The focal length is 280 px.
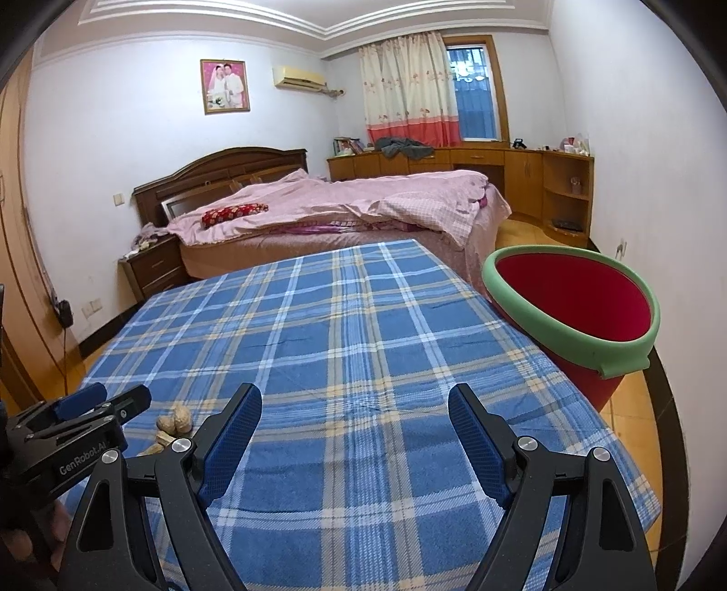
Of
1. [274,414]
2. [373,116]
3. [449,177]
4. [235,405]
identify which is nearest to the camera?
[235,405]

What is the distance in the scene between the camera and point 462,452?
14.5 centimetres

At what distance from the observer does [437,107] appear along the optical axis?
260.2 centimetres

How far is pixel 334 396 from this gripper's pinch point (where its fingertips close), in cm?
8.3

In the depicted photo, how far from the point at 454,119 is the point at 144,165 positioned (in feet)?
10.604

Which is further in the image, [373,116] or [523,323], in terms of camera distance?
[373,116]

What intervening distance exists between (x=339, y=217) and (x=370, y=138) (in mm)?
2918

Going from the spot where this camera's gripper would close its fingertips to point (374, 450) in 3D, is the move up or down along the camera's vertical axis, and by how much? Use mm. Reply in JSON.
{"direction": "down", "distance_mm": 49}

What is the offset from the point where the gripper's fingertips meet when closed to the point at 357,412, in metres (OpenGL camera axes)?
(-0.001, -0.034, -0.059)

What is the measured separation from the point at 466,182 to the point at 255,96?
2405 mm

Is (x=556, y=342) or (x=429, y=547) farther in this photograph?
(x=556, y=342)

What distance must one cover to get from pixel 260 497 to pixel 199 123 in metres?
2.775

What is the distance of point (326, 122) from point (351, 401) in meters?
4.034

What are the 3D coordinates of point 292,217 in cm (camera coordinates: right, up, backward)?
(-28.6, 41.3, -117.5)

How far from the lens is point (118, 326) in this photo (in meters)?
1.554

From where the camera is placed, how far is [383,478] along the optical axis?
0.140 metres

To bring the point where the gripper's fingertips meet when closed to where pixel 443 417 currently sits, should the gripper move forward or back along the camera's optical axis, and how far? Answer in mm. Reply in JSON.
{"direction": "forward", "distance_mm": 42}

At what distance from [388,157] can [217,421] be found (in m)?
3.502

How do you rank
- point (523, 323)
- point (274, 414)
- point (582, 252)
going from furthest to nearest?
point (582, 252) > point (523, 323) > point (274, 414)

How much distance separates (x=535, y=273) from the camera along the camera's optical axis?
35.6cm

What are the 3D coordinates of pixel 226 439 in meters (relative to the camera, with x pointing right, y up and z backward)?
(-0.042, -0.041, -0.077)

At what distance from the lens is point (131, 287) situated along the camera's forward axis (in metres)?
1.580

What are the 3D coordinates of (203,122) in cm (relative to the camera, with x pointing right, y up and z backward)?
(-138.4, 169.2, -181.5)

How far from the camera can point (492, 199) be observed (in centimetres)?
148.7

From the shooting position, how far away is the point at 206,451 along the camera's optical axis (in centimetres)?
6.7

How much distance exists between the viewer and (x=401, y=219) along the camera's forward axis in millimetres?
880
